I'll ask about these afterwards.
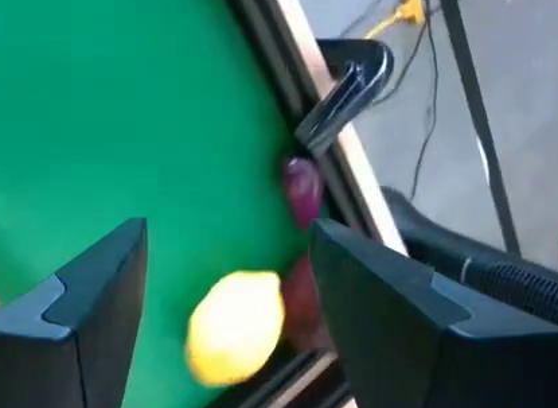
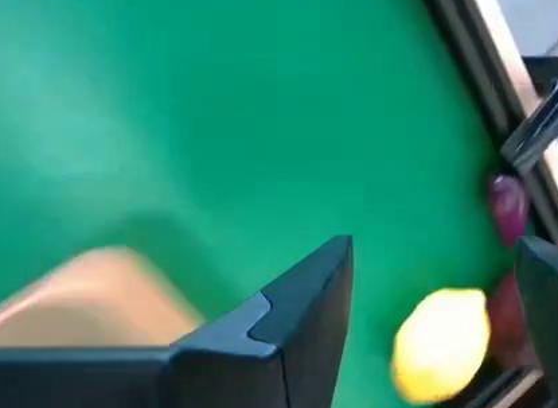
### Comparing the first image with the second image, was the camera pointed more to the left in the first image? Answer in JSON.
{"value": "no"}

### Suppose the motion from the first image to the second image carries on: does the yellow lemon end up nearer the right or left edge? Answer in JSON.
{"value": "right"}

